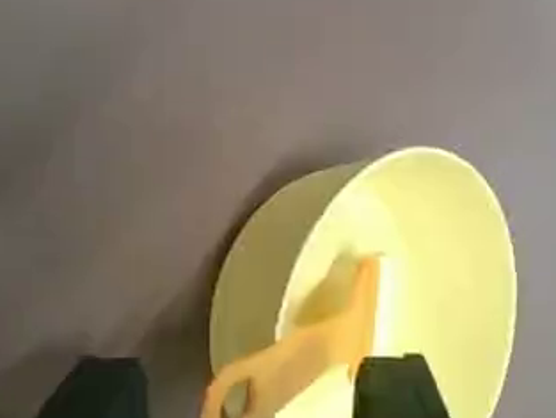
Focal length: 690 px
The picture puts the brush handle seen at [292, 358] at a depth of 176 millimeters.
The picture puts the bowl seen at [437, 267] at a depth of 259 millimeters.
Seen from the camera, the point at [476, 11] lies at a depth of 295 millimeters.
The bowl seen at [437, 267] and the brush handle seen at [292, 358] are 101 millimeters apart.
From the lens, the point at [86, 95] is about 183 millimeters away.
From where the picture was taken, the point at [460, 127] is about 296 millimeters away.
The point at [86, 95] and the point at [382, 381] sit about 108 millimeters from each other.
